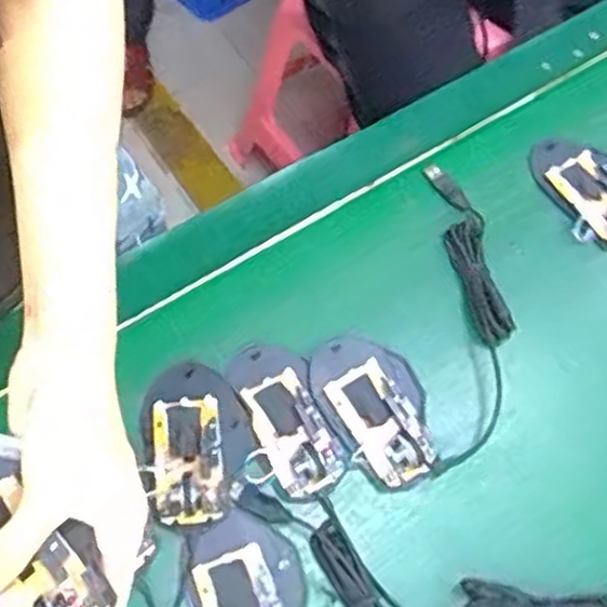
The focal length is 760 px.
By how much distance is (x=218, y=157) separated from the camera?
4.958 ft

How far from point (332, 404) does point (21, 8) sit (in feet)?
1.094

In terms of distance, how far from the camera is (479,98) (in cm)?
68.7

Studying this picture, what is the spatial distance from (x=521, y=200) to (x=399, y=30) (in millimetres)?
468

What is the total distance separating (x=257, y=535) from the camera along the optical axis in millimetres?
514

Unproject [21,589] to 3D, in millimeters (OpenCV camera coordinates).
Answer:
(-132, 132, 358)

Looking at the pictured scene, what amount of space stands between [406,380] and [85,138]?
1.005 ft

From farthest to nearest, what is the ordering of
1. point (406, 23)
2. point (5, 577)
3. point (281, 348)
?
point (406, 23) → point (281, 348) → point (5, 577)

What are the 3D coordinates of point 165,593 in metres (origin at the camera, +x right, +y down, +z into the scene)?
(-0.088, 0.180, 0.494)

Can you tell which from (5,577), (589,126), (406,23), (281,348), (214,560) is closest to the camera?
(5,577)

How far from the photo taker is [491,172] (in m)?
0.652

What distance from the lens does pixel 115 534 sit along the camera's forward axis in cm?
37.1

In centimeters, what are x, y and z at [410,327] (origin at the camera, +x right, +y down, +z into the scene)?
(8.0, 1.7, 59.3)

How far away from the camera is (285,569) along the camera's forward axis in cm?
51.2

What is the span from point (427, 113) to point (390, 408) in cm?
27.0

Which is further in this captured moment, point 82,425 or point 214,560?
point 214,560

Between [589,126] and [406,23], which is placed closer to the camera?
[589,126]

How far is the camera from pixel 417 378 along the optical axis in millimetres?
569

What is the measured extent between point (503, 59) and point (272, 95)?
0.644m

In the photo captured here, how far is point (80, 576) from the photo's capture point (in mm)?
362

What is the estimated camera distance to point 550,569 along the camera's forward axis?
1.735ft

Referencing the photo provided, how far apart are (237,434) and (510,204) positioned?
0.294 m

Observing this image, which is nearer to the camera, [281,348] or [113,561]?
[113,561]
